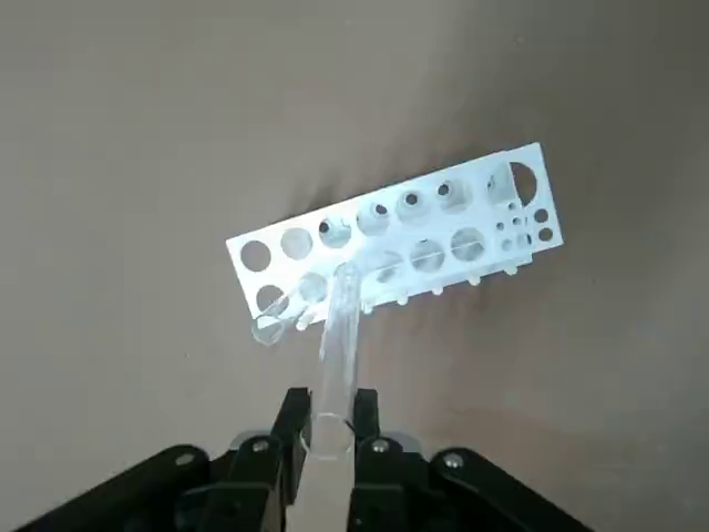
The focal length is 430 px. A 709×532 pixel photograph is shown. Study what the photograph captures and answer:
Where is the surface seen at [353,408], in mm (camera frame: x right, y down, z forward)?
(-1, 43, 137)

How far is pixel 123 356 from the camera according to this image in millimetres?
445

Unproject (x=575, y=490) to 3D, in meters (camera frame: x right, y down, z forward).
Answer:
(0.217, 0.217, 0.423)

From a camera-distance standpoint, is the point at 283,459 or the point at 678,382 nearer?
the point at 283,459

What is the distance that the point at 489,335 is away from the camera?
0.397 meters

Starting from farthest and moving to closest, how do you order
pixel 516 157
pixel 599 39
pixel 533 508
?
1. pixel 599 39
2. pixel 516 157
3. pixel 533 508

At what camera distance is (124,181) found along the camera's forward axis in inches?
15.81

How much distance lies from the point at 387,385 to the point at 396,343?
45 mm

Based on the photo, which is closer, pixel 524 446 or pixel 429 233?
pixel 429 233

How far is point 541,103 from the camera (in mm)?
348

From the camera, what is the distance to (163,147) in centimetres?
39.0

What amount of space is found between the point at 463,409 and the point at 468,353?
5.9 centimetres

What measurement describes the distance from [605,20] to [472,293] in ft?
0.784

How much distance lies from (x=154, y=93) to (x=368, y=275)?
263mm

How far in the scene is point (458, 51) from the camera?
346 mm

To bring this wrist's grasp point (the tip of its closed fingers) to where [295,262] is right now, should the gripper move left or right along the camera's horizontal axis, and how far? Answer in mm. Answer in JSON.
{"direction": "left", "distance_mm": 34}

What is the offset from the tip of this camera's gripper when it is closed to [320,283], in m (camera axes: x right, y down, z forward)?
(-0.017, -0.043, 0.144)

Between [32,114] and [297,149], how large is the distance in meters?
0.254

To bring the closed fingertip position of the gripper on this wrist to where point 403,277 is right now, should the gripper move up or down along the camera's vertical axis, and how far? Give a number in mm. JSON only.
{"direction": "up", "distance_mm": 47}

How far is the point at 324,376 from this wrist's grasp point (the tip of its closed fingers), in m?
0.013

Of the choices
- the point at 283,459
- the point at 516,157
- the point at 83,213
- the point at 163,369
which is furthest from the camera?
the point at 163,369

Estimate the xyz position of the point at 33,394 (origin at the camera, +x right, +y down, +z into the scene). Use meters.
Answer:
(-0.354, 0.134, 0.467)

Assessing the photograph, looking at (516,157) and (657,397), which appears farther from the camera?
(657,397)

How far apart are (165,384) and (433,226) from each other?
33.3 cm

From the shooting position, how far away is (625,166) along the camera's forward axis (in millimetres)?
352

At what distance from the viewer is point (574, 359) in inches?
15.47

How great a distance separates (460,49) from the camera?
0.345 meters
